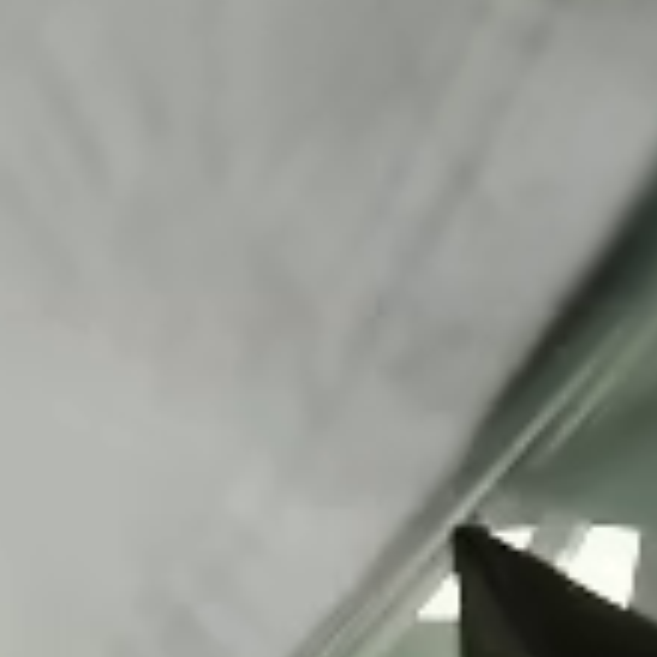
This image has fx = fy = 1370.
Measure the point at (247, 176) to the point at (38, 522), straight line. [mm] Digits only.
97
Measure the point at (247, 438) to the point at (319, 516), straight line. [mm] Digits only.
15
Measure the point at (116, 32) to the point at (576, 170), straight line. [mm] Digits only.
60
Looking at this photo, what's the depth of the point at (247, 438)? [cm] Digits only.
19.0
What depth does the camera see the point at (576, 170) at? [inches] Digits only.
5.3
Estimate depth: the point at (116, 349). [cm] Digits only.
19.6
